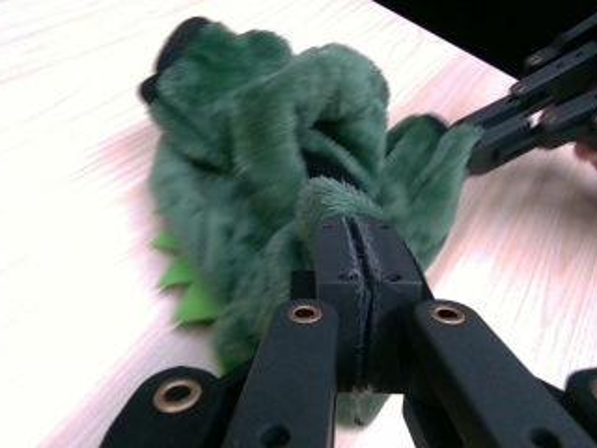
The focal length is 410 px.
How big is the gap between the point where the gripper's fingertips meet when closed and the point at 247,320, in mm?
66

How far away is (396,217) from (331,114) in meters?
0.058

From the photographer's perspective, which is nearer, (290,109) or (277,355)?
(277,355)

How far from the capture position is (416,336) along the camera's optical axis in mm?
69

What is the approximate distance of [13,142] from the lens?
0.223 m

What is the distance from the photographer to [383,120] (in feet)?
0.603

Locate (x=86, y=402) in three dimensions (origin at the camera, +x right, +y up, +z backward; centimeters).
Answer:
(-8.0, -6.7, -15.6)

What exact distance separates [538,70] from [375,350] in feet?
0.722

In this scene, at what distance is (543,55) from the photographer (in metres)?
0.225

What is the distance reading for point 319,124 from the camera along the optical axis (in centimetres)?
18.1

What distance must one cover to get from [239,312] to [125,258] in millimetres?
68

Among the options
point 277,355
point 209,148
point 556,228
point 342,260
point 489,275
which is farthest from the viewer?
point 556,228

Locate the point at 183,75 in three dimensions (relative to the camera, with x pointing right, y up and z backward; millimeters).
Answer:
(-53, 69, -191)

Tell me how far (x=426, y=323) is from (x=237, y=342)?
4.21 inches

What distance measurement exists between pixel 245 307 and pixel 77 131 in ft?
0.507

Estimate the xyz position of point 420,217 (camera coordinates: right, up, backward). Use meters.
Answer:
(0.059, 0.003, -0.194)

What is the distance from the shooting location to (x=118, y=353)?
0.168 m

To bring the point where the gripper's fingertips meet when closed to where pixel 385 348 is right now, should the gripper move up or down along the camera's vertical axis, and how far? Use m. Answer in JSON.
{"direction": "down", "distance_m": 0.017}

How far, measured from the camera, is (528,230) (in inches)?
10.22

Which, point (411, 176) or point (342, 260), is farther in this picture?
point (411, 176)

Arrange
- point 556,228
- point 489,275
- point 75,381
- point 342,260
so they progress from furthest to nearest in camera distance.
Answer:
point 556,228, point 489,275, point 75,381, point 342,260

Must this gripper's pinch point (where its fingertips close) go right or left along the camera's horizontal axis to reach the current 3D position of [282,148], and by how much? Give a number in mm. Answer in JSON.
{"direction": "left", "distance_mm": 21}

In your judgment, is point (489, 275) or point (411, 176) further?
point (489, 275)

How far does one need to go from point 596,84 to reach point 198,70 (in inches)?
8.42

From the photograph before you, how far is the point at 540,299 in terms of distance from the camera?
0.227m

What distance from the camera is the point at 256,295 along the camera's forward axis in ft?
0.526

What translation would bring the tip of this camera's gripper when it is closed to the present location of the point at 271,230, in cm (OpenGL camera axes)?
(-2.6, 0.5, -6.5)
